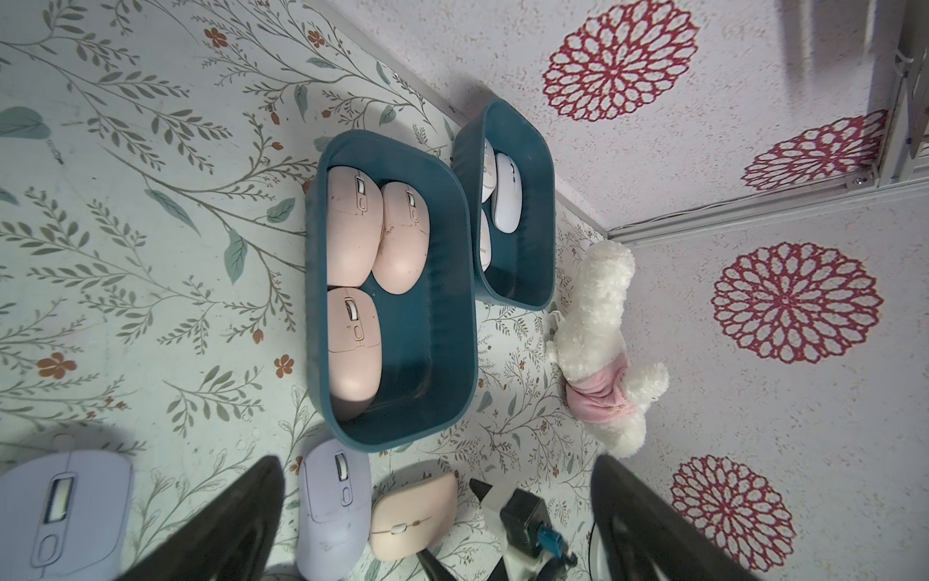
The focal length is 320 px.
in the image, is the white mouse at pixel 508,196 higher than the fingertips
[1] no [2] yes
2
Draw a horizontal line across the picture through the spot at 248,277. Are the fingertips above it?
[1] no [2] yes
1
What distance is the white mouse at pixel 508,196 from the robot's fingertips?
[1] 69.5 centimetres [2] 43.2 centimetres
2
